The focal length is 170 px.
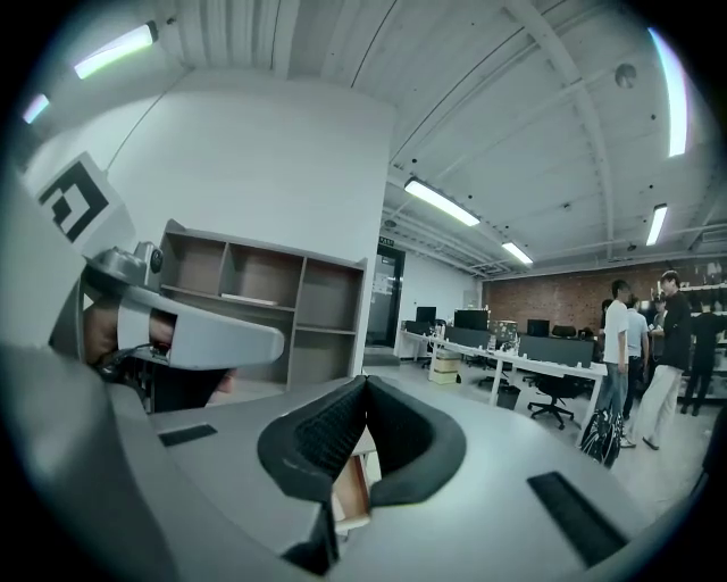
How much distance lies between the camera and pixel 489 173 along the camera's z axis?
1616 mm

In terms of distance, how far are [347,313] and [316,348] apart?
0.724 feet

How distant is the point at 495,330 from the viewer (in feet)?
6.567

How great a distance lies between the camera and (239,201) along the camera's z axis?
0.650 metres

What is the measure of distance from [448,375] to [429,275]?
2.572 metres

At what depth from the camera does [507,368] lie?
8.409 feet

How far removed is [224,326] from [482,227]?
3484mm

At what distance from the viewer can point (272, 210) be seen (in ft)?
2.335

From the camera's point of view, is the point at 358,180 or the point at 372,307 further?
the point at 372,307

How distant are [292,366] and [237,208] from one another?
2.571 feet

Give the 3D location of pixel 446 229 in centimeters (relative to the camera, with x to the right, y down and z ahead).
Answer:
(159.3, -123.6, 314.2)

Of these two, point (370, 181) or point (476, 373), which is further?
point (476, 373)

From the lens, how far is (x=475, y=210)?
2.418 meters

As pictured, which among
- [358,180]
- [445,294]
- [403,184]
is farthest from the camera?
[445,294]

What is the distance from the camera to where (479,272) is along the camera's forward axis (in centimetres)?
450.7

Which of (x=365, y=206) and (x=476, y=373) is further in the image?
(x=476, y=373)

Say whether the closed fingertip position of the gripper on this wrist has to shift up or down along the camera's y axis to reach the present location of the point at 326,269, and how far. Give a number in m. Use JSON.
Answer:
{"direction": "up", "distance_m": 0.151}

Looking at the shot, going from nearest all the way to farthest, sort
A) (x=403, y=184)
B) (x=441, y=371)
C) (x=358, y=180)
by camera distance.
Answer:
1. (x=358, y=180)
2. (x=403, y=184)
3. (x=441, y=371)

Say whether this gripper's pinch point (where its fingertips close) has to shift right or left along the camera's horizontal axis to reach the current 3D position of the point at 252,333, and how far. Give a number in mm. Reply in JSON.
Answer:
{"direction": "left", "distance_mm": 65}

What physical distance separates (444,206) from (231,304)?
7.449 feet

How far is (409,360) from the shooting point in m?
4.157

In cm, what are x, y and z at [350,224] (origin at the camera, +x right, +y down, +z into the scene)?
(-8.8, -34.6, 85.8)

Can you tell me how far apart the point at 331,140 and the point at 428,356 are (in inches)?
187.61

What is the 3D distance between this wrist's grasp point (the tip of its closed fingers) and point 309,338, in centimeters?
71.5

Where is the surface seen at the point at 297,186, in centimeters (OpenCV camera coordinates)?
(-35.6, -52.7, 75.7)

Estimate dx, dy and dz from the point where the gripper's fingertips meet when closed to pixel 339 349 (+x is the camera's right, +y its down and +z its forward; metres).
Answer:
(-0.129, 0.230, 0.690)

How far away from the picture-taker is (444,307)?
4.516m
